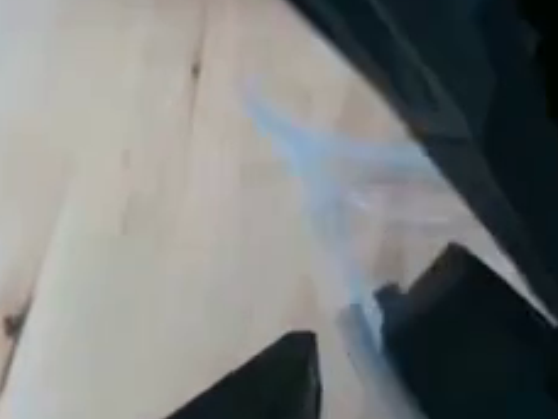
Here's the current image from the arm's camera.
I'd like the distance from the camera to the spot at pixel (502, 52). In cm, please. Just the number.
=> 9.4
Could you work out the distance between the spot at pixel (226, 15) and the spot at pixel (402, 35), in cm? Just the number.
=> 29.2
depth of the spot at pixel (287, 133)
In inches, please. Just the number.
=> 13.1
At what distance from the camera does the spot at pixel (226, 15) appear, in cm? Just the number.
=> 37.3
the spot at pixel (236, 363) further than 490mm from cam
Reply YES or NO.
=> NO
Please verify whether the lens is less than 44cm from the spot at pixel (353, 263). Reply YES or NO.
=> YES
